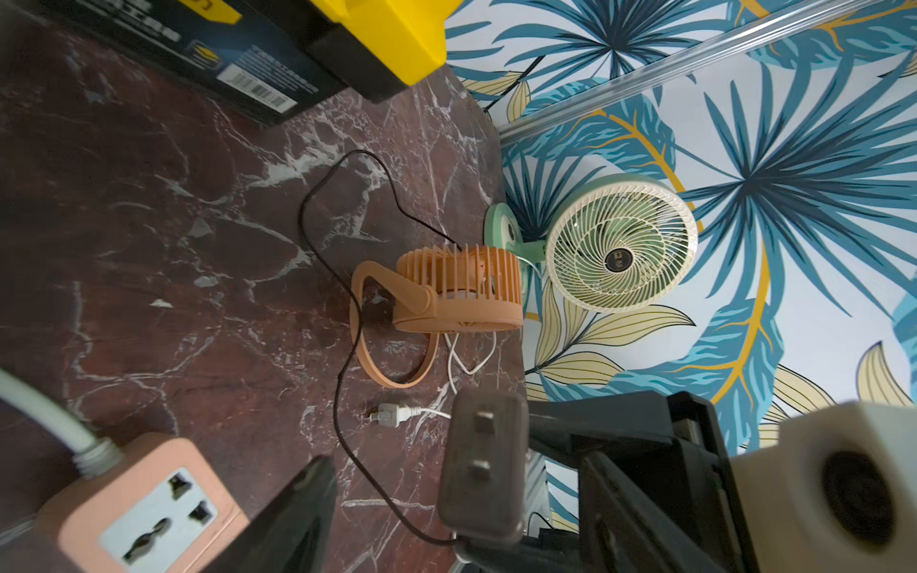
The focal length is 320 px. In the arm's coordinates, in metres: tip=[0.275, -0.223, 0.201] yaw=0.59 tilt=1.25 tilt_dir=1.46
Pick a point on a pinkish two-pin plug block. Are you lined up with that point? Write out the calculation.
Pinkish two-pin plug block: pixel (482, 467)
Where the gripper would land if it went straight down: (187, 443)
Gap right in the picture: about 0.010 m
Gap up in the picture: about -0.002 m
Picture right, in the arm's axes = (cos(yaw), sin(yaw)) = (cos(0.59), sin(0.59)) = (0.831, 0.556)
Picture up, in the arm's axes = (-sin(yaw), cos(yaw)) = (-0.556, 0.831)
Move = gap right * picture right + gap up * picture up = 0.010 * (0.831, 0.556) + (-0.002) * (-0.556, 0.831) = (0.009, 0.004) m
Goal = tip + move = (0.275, -0.223) + (0.009, 0.004) = (0.284, -0.219) m
Length of the move = sqrt(0.009^2 + 0.004^2) = 0.010 m
Lined up (within 0.02 m)? 0.010 < 0.02, so yes
